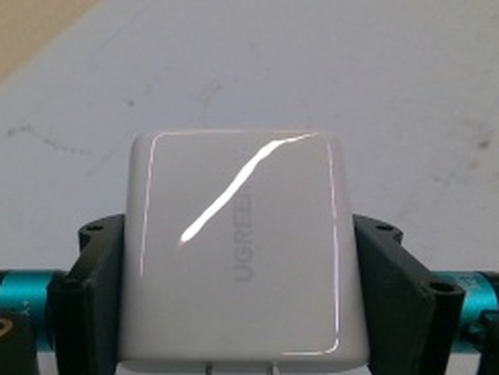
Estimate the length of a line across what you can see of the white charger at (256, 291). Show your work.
Physical size ≈ 4.9 cm
Endpoints: (123, 291), (359, 291)
Apparent size = 359 - 123 = 236 px
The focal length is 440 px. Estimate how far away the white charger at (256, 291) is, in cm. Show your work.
Depth = focal length × physical size / apparent size = 440 × 4.9 / 236 = 9.1 cm
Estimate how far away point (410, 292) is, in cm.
7.7
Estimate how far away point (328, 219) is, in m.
0.096
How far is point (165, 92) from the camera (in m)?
0.220
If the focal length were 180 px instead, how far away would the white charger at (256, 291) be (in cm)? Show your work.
Depth = focal length × physical size / apparent size = 180 × 4.9 / 236 = 3.7 cm
